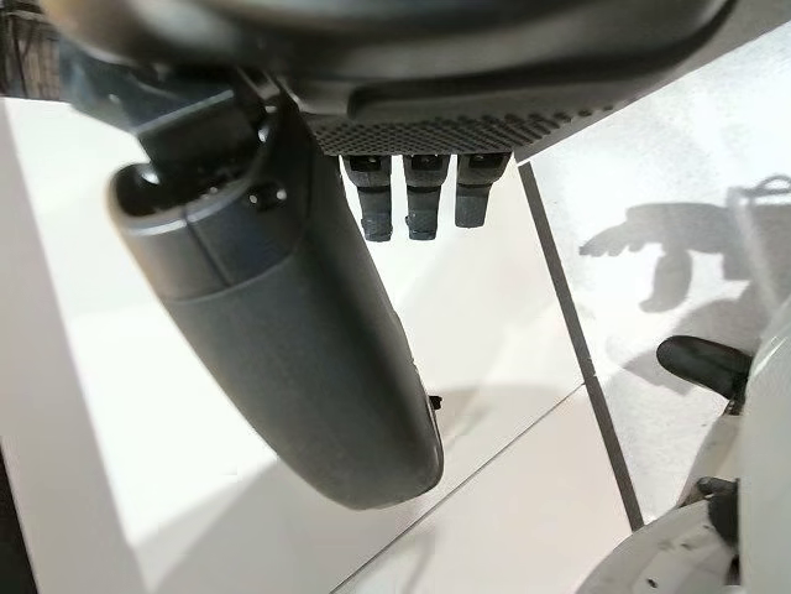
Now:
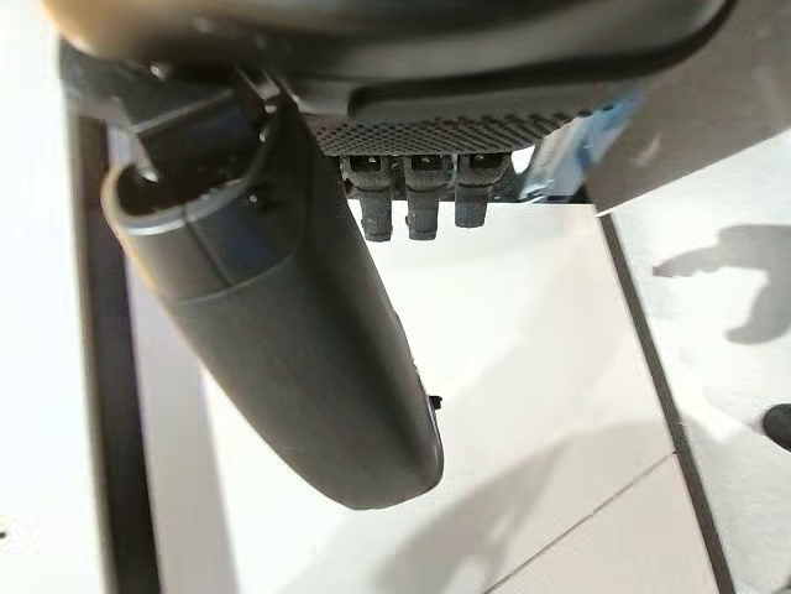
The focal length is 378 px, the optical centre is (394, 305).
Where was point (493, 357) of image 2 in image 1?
[421, 296]
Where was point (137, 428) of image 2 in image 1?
out of view
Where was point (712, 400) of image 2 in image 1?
[619, 336]
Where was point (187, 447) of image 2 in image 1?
[52, 390]
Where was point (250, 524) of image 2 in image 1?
[143, 472]
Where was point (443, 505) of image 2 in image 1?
hidden
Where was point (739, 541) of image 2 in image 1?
[640, 459]
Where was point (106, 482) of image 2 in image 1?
out of view
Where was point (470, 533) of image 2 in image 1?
hidden
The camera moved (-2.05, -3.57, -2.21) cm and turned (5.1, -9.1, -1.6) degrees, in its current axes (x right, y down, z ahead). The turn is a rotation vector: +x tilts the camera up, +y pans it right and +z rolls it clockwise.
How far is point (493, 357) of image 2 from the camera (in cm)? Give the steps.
Same point in image 1: (421, 296)
Lens distortion: small
Without the rotation = (421, 296) rotated by (-5.1, 9.1, 1.6) degrees = (482, 332)
Shift in y = 332 - 357 = -25 px
Pixels from centre = 332 - 305 = 27 px
Depth = (focal length · move down - pixels from centre · move ahead) / shift = (378 · (-3.57) - 27 · (-2.21)) / (-25) = (-1349.46 - (-59.67)) / (-25) = -1289.79 / (-25) = 51.6 cm
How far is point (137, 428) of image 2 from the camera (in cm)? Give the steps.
Same point in image 1: out of view, so can't triangulate
Estimated depth ≈ 26.8 cm
